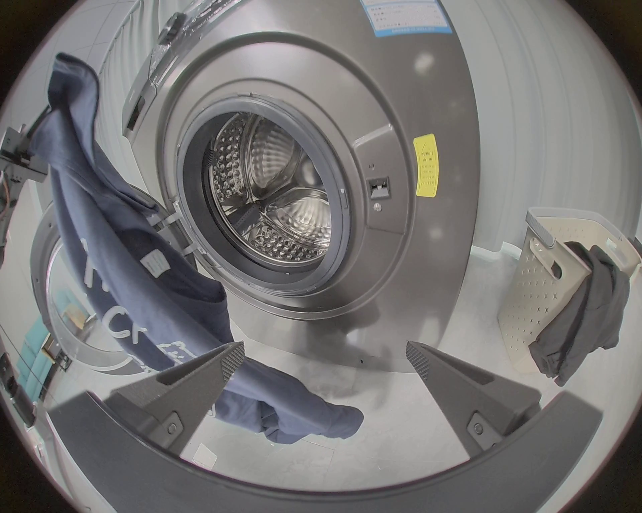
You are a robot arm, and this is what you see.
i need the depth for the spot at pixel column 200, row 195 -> 300mm.
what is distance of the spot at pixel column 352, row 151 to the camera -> 149mm.
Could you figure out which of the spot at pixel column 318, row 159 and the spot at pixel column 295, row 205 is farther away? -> The spot at pixel column 295, row 205.
